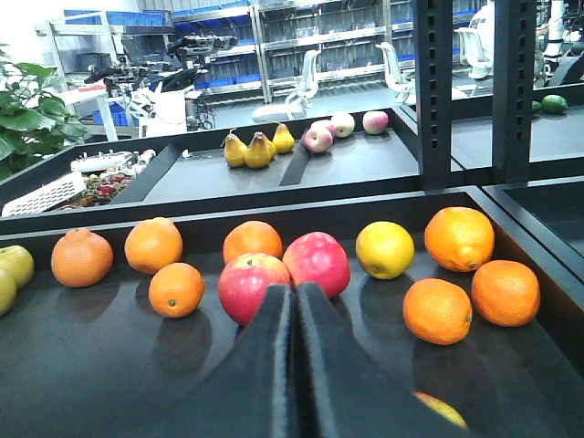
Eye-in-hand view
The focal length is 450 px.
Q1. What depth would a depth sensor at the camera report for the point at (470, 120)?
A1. About 1.490 meters.

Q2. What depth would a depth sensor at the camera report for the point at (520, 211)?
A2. About 0.674 meters.

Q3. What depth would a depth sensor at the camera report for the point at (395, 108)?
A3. About 1.453 meters.

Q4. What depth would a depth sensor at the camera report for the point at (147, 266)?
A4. About 0.747 meters.

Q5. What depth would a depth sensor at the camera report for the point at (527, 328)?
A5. About 0.527 meters.

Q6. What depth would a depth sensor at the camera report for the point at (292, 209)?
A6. About 0.800 meters.

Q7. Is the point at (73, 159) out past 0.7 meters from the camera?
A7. Yes.

